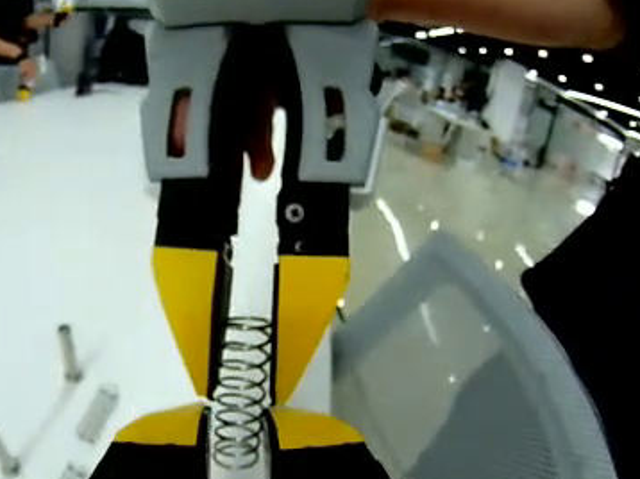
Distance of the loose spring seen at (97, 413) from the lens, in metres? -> 0.227 m
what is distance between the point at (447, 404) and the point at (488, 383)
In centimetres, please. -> 4.2 cm
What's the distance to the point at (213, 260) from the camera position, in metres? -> 0.106 m
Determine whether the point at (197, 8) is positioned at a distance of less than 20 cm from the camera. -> yes
